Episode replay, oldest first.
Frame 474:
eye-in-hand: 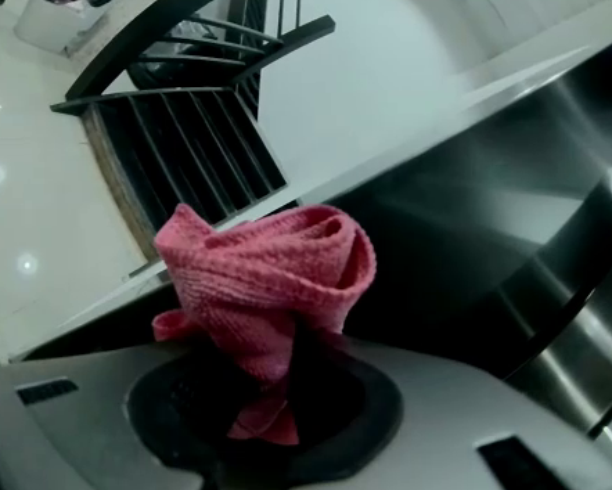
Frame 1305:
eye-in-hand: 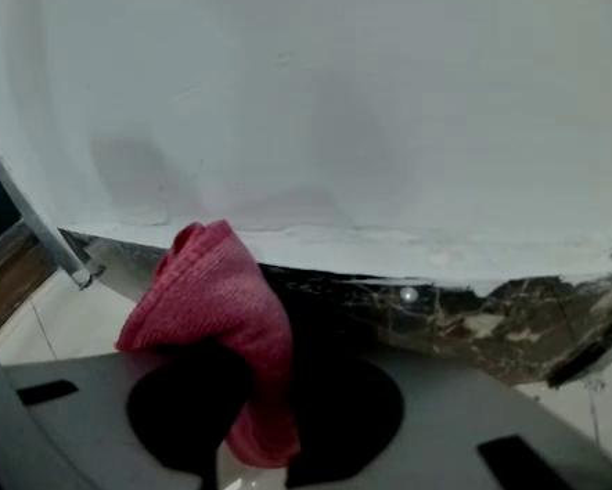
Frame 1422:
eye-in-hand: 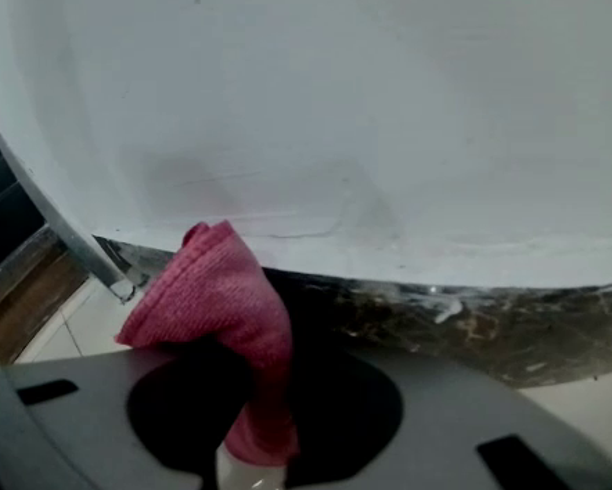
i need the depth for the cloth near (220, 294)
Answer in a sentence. The picture puts the cloth near (220, 294) at a depth of 8.2 centimetres.
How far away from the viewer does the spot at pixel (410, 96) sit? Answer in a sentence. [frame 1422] The spot at pixel (410, 96) sits 5.4 centimetres from the camera.
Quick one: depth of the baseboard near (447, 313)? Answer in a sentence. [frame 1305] The baseboard near (447, 313) lies at roughly 7.6 centimetres from the camera.
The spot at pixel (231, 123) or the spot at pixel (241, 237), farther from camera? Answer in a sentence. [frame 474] Looking at the spot at pixel (231, 123) and the spot at pixel (241, 237), the one further back is the spot at pixel (231, 123).
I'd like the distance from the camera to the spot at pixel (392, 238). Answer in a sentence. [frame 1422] The spot at pixel (392, 238) lies at roughly 8.8 centimetres from the camera.
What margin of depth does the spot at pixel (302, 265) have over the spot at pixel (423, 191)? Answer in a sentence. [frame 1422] The distance from the camera to the spot at pixel (302, 265) exceeds that to the spot at pixel (423, 191) by 2.6 centimetres.
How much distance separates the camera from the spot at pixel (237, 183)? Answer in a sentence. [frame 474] From the lens, the spot at pixel (237, 183) is about 161.3 centimetres away.
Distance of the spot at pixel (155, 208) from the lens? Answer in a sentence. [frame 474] The distance from the camera to the spot at pixel (155, 208) is 112.1 centimetres.
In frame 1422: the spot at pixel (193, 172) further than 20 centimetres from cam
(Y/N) N
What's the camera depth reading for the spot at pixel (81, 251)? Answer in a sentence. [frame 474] The picture puts the spot at pixel (81, 251) at a depth of 74.3 centimetres.
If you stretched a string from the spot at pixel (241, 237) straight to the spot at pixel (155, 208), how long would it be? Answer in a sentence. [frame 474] The straight-line distance between the spot at pixel (241, 237) and the spot at pixel (155, 208) is 142.1 centimetres.
